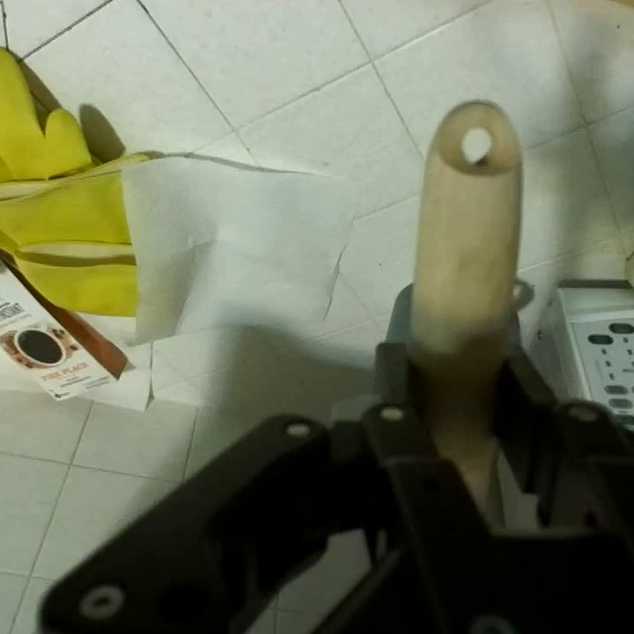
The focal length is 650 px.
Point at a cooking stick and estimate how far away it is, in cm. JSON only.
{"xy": [463, 313], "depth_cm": 15.1}
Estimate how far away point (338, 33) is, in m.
0.40
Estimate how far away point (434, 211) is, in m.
0.15
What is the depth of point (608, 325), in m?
0.52
